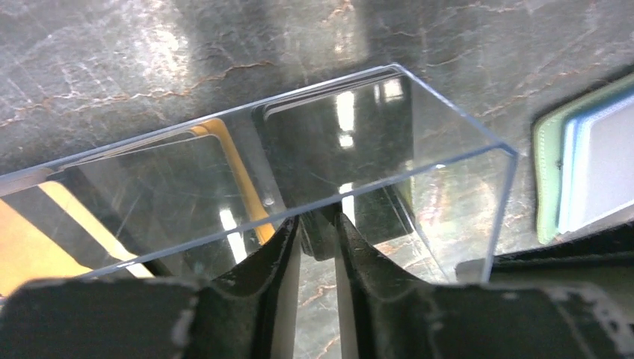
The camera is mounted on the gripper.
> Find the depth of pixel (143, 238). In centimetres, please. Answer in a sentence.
Along the camera's viewing axis, pixel (143, 238) is 13.0 centimetres out.
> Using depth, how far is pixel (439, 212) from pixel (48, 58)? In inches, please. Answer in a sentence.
The distance separating pixel (439, 212) and pixel (48, 58) is roughly 7.1 inches.
